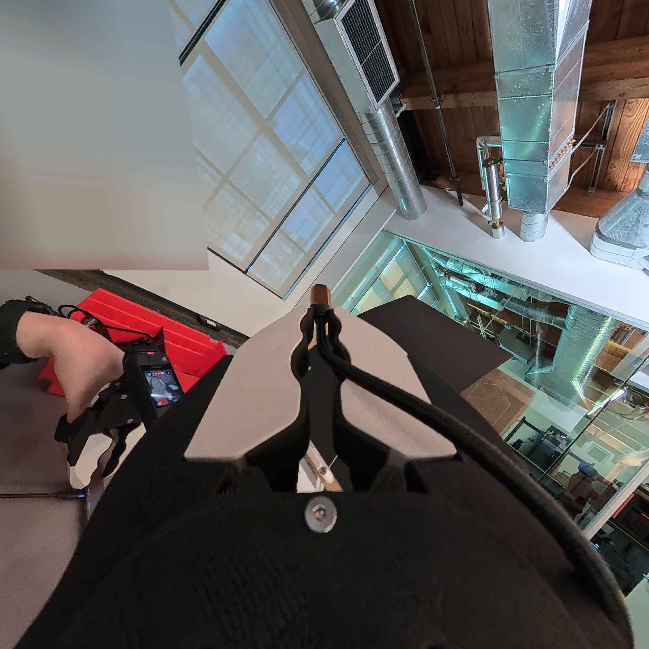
What is the distance between the camera and pixel (401,221)? Roughly 3.66 metres
I want to know how far pixel (142,459) is from the camera. Roughly 0.06 metres
Order pixel (198,472) and pixel (286,99) by distance to the camera: which is closest? Pixel (198,472)
please estimate depth for pixel (399,141) Roughly 2.76 metres
Along the viewing direction, how far away is pixel (221,177)? Roughly 2.76 metres
depth of pixel (368,424) Roughly 0.07 metres
